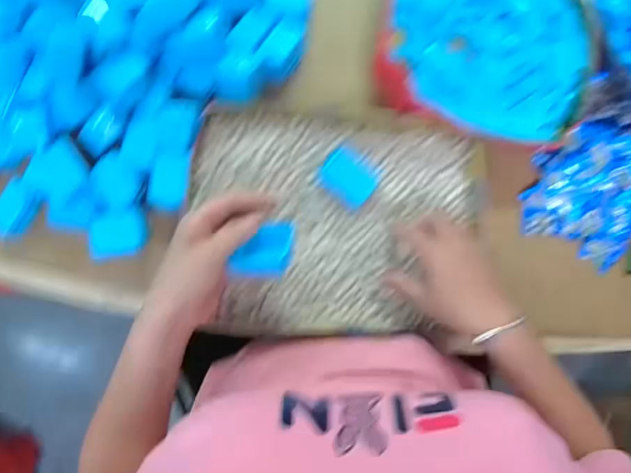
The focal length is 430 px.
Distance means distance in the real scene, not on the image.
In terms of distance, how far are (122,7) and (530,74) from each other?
482mm

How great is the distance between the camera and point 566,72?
0.452 meters

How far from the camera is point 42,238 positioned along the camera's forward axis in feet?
1.403

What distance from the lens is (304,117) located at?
0.445 meters

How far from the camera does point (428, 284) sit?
38.8 centimetres

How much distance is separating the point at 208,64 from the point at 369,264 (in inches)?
11.06

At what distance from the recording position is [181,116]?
425mm

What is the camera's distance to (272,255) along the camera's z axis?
34.7 centimetres

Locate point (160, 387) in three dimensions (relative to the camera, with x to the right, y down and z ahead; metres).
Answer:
(-0.137, 0.130, 0.340)

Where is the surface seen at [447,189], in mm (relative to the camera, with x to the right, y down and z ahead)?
(146, -51, 458)

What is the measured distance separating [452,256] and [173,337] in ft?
0.844

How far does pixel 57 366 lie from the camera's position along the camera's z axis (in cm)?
108.9

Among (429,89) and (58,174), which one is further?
(429,89)

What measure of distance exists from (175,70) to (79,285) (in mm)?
265

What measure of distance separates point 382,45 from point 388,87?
0.053 meters

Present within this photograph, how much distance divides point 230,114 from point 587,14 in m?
0.483

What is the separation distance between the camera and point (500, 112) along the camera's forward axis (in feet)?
1.486

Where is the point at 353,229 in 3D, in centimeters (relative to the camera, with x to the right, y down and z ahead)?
(4.0, -0.7, 45.1)

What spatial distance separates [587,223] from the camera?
1.589 ft
